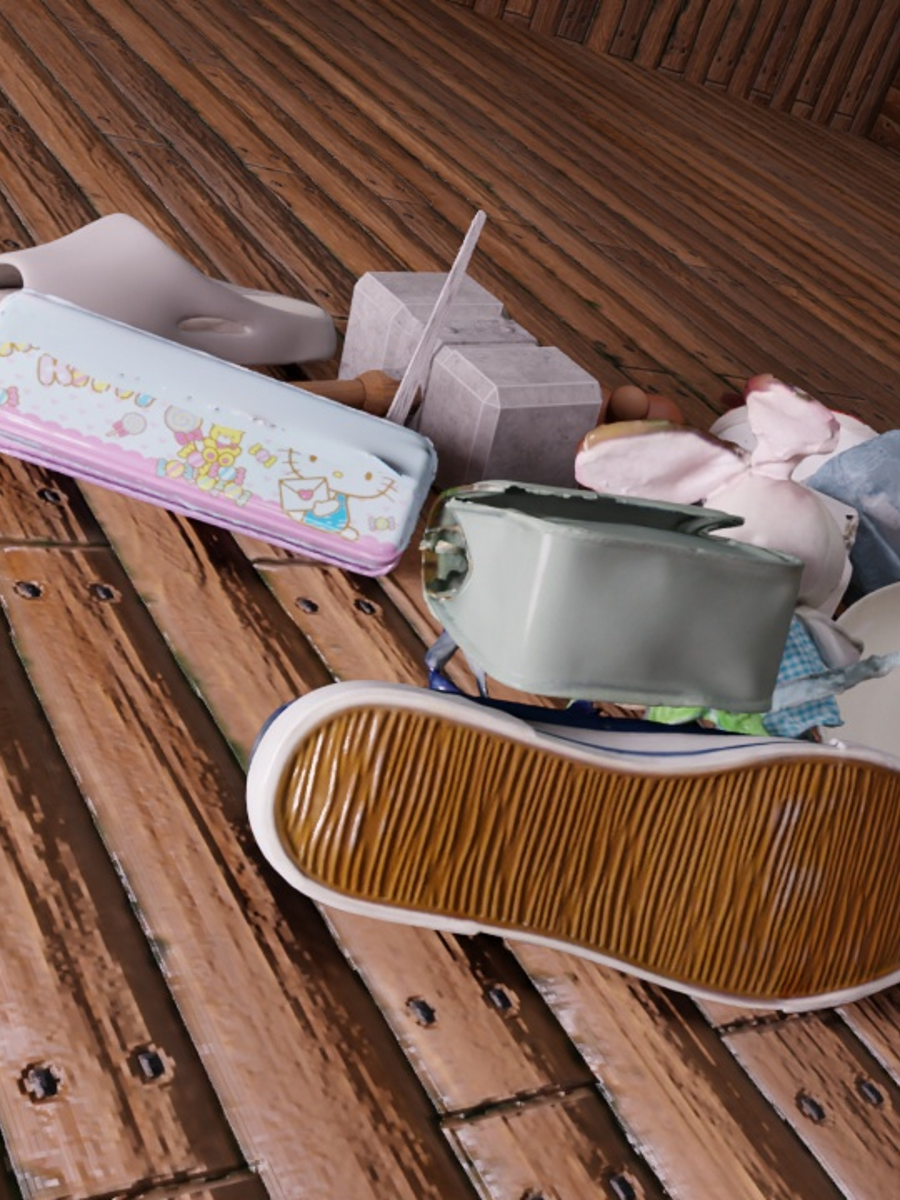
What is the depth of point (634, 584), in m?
0.551
